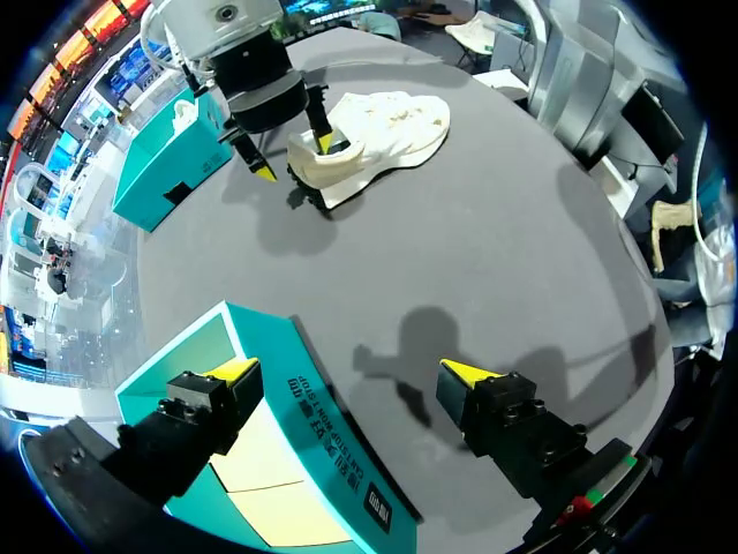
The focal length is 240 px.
Does the shoebox wall seen at 313,404 fall at a range of less than 100 mm from the camera? Reply YES or NO.
=> NO
How far is point 333,285 to point 435,158 in mm? Reply in plain English.
=> Just about 260 mm.
What's the distance between point 457,201 and the shoebox wall seen at 313,404 in mm? Reply in plain English.
=> That's roughly 326 mm.
Distance of point 435,158 from the lens in mm? Reply in plain English.
=> About 355 mm from the camera.
